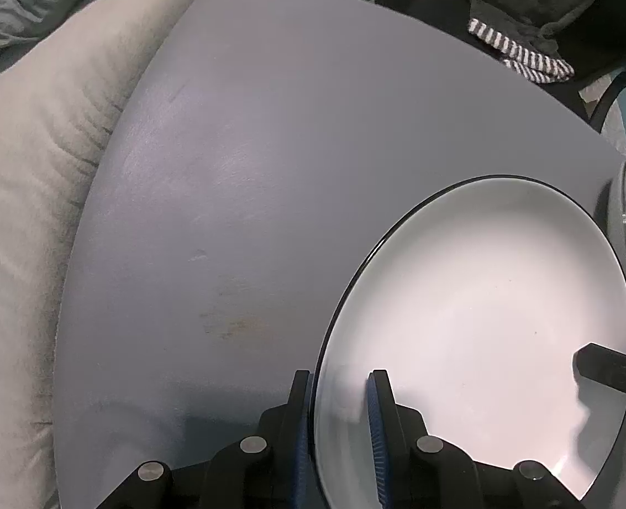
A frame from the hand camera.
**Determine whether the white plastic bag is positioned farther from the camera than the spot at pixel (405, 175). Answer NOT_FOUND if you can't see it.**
NOT_FOUND

**Can you tell how far the spot at pixel (359, 195) is from the camera (inches)? Leave out the unit.**
5.0

**Is there a striped cloth in view?**
Yes

**Give me the depth of the grey table seen at (258, 169). Report lengths in inches. Leave out the unit. Answer NOT_FOUND if you can't see it.**
4.7

